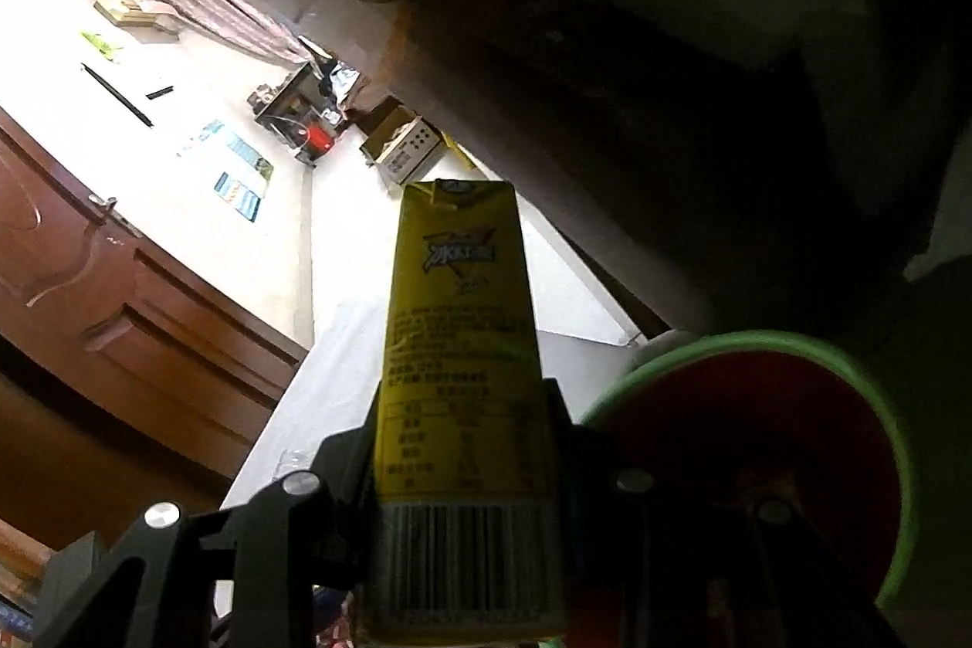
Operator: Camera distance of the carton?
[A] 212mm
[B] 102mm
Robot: [B] 102mm
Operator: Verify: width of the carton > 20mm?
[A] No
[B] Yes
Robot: [B] Yes
